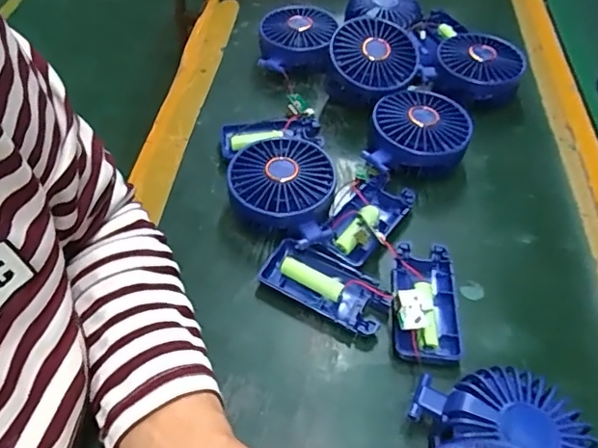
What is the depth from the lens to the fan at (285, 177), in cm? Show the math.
Opposite edges: (294, 115), (294, 237)
Physical size across the line of sight ≈ 10.3 cm
Size in pixels = 237 − 115 = 122 px
Focal length ≈ 540 px
Distance from the camera = focal length × physical size / size in pixels = 540 × 10.3 / 122 = 45.6 cm
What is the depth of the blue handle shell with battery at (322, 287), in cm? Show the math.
Opposite edges: (265, 262), (381, 326)
Physical size across the line of sight ≈ 9.7 cm
Size in pixels = √((381 − 265)² + (326 − 262)²) = 132 px
Distance from the camera = focal length × physical size / size in pixels = 540 × 9.7 / 132 = 39.7 cm
